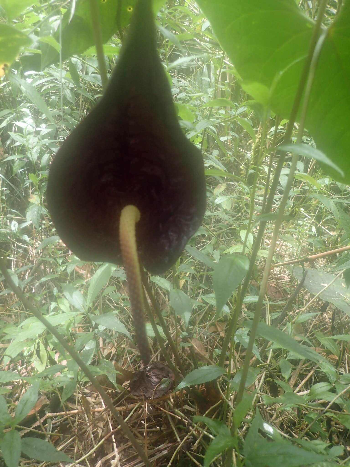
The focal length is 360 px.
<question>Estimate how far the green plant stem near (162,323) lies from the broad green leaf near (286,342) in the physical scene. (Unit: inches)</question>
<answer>7.8 in</answer>
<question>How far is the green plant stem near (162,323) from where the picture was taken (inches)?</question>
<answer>21.7 in</answer>
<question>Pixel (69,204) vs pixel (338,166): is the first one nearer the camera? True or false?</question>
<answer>true</answer>
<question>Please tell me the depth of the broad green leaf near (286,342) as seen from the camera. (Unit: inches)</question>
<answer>16.4 in</answer>
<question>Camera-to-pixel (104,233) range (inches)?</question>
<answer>14.7 in</answer>
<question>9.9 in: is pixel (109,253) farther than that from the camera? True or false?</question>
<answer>true</answer>
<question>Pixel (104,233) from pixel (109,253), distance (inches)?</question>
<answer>1.1 in</answer>
